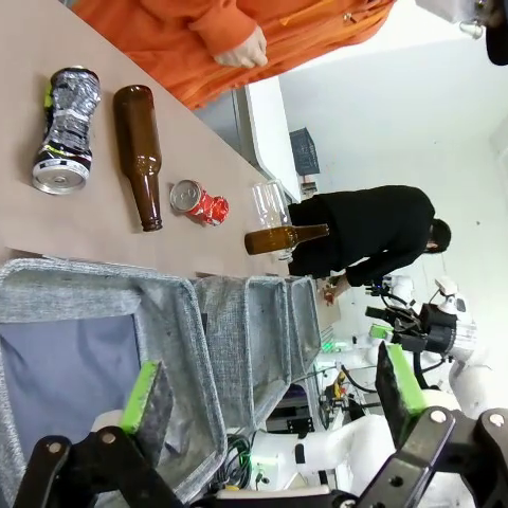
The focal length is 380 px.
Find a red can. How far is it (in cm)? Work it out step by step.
Position in the image: (200, 202)
Edge pixels: (192, 219), (205, 188)
Span in pixels = sqrt((205 - 192)^2 + (219 - 188)^2) = 34 px
Actual span: about 5.5 cm
Distance from the camera = focal length * actual span / span in pixels = 380 * 5.5 / 34 = 61.5 cm
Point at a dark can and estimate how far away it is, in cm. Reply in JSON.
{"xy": [66, 131], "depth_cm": 31.6}
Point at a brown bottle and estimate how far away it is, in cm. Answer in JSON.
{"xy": [137, 131], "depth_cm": 45.0}
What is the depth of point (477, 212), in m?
3.49
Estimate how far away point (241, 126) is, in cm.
133.2
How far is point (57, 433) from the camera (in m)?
0.29
